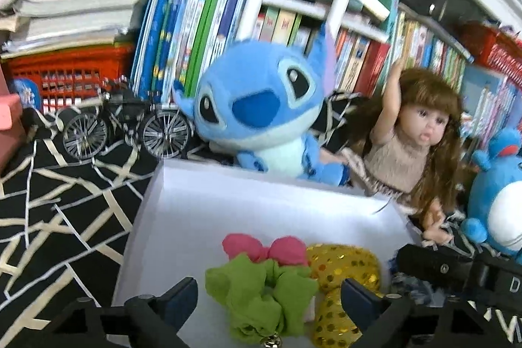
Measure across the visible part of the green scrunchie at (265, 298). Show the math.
Actual size: about 6.9 cm
Edge pixels: (206, 290), (305, 310)
Apparent size = sqrt((305 - 206)^2 + (310 - 290)^2) = 101 px
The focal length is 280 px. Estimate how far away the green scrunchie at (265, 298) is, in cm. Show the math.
Depth = focal length * actual size / apparent size = 280 * 6.9 / 101 = 19.1 cm
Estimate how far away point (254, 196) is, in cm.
31.7
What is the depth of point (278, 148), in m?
0.314
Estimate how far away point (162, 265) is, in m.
0.219
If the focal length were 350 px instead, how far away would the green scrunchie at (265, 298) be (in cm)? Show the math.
Depth = focal length * actual size / apparent size = 350 * 6.9 / 101 = 23.9 cm
